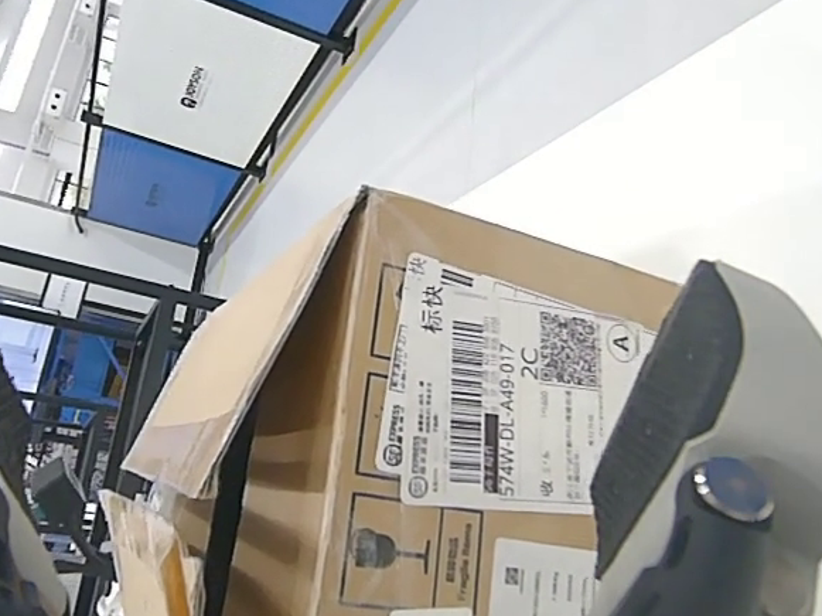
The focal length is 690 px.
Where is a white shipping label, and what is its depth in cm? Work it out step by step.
Position in the image: (512, 397)
Edges: (464, 507), (532, 294)
Size in pixels = √((532 − 464)² + (507 − 294)²) = 224 px
Physical size ≈ 7.7 cm
Distance = focal length × physical size / size in pixels = 690 × 7.7 / 224 = 23.7 cm
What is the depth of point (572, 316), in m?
0.257
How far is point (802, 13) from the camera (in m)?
0.283
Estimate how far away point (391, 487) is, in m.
0.217
